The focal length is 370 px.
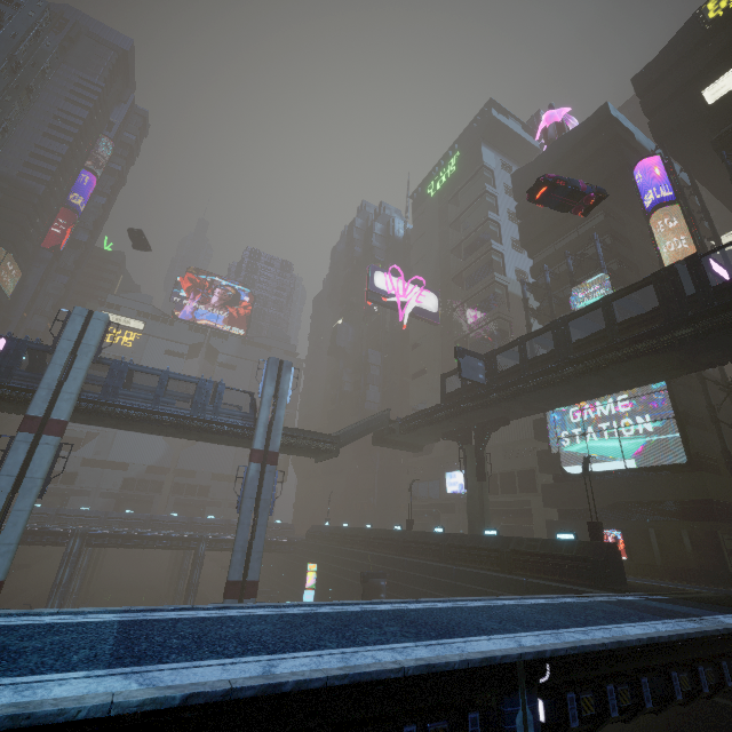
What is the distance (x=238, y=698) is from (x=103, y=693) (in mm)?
1468

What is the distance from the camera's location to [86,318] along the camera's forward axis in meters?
26.0

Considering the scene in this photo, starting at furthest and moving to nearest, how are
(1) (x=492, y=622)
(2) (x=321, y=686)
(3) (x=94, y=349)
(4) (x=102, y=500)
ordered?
(4) (x=102, y=500) → (3) (x=94, y=349) → (1) (x=492, y=622) → (2) (x=321, y=686)

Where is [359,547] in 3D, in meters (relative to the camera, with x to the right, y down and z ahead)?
(-0.66, 19.10, 38.56)

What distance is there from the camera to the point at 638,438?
26969mm

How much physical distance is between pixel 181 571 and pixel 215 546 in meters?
15.8

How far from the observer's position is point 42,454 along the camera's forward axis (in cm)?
2252

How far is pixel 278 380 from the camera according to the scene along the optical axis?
31.4 m

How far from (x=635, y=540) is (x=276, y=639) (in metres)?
29.2

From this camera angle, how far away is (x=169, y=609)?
26.4 feet

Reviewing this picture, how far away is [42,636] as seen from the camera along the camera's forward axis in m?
5.81

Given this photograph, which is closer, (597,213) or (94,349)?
(94,349)

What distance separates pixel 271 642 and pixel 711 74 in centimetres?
4612

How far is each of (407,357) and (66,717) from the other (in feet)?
243

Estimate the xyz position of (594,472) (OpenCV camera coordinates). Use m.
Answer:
(18.11, 8.49, 29.05)

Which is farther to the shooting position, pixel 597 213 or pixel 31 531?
pixel 31 531

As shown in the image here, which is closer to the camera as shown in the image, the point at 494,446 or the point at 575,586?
the point at 575,586

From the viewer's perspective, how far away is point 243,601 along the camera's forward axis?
2512 centimetres

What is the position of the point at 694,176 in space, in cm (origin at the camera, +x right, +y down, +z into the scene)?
(3108, -1789, 3459)

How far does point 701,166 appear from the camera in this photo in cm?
3362

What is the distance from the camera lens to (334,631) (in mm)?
7125

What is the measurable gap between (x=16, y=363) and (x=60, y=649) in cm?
2700

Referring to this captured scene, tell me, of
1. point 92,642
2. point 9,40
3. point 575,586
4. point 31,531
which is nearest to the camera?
point 92,642
